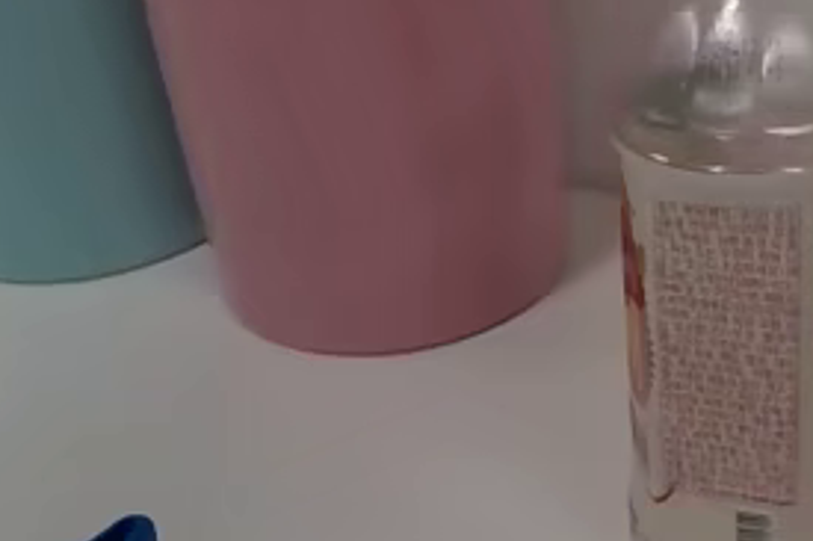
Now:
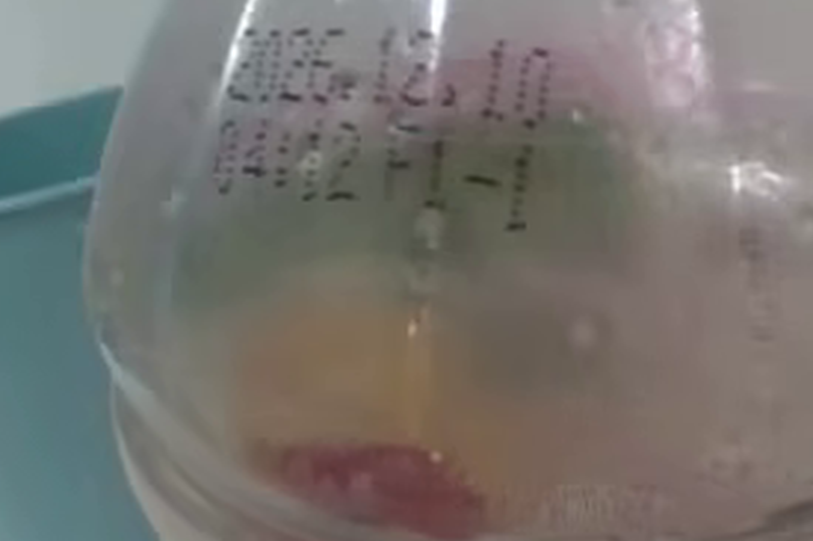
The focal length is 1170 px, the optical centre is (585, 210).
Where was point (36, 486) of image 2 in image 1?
out of view
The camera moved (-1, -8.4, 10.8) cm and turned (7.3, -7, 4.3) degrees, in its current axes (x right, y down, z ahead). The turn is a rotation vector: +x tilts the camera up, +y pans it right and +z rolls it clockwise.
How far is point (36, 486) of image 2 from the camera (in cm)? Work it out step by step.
In image 1: out of view, so can't triangulate
Estimated depth ≈ 37.2 cm
